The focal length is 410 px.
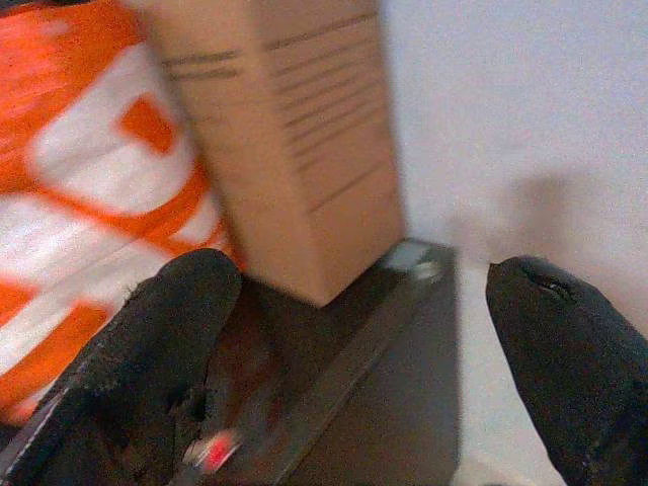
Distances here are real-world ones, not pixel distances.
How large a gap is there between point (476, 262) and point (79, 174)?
445mm

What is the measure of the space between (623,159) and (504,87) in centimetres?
12.3

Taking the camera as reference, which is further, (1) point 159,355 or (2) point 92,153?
(2) point 92,153

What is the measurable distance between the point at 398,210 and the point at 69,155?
359 millimetres

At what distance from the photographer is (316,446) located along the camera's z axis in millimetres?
343

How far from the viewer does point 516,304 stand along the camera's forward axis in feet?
0.288

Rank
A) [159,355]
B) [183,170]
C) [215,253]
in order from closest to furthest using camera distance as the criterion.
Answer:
1. [159,355]
2. [215,253]
3. [183,170]

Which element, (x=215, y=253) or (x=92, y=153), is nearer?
(x=215, y=253)

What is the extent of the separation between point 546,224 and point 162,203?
1.310 feet

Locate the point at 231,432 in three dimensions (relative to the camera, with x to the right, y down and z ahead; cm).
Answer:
(-8.3, 16.5, 35.8)

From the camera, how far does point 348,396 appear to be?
1.232 feet

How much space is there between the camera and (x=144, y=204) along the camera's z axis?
0.391 m

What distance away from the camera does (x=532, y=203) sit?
43.7cm

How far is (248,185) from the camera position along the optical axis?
1.412 ft

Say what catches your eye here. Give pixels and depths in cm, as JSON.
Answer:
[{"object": "cardboard box", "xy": [295, 142], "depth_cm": 36.7}]

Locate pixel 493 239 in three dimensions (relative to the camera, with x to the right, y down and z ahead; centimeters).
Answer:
(20.0, -0.5, 49.0)

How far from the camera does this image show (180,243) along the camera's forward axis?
0.431 metres

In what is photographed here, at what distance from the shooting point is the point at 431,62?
0.423 metres
